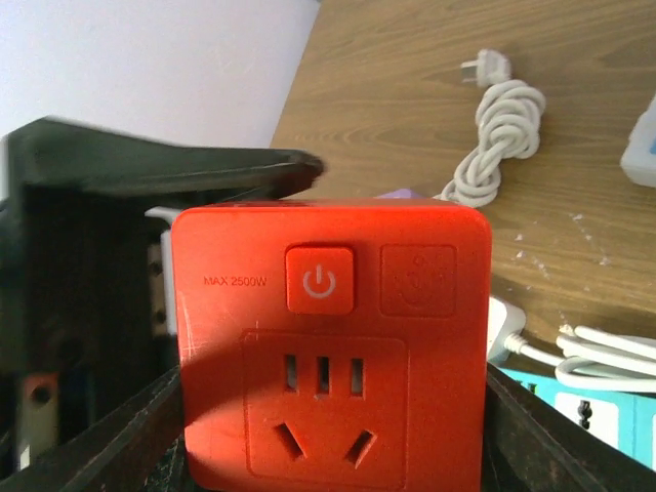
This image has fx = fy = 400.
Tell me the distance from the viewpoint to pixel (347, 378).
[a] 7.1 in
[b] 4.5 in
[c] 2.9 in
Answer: [c]
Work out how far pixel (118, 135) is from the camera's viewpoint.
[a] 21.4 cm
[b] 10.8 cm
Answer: [b]
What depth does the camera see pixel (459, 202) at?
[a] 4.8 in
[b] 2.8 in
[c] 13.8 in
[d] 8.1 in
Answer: [c]
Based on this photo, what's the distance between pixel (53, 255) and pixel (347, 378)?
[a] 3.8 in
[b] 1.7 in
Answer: [a]
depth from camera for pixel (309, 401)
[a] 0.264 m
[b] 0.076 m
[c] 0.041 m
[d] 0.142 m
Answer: [b]
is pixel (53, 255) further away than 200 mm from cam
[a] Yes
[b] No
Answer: [b]
